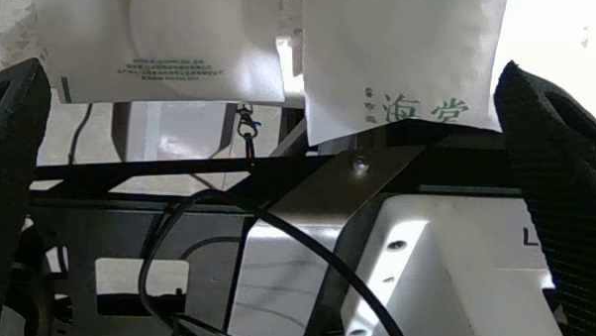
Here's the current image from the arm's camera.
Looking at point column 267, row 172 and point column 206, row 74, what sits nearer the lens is point column 206, row 74.
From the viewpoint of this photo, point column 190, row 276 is 14 in away.
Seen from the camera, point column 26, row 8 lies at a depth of 7 in.
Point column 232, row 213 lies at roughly 13 in from the camera.
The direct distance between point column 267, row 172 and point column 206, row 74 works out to 6 in.
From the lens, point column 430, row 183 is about 15 in away.
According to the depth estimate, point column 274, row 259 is 14 in from the camera.
